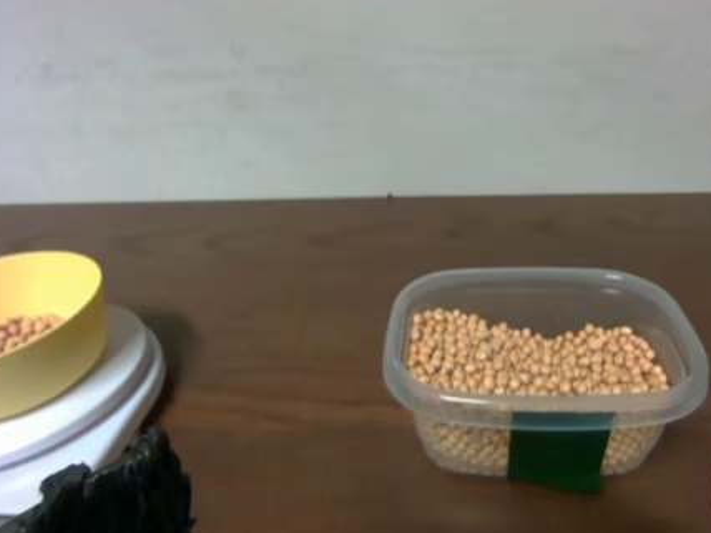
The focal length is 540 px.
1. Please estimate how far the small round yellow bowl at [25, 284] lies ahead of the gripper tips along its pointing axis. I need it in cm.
23.4cm
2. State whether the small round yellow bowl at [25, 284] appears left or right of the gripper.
left
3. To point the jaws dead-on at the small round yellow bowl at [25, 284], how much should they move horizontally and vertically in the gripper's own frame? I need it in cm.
26.2cm to the left, 7.2cm down
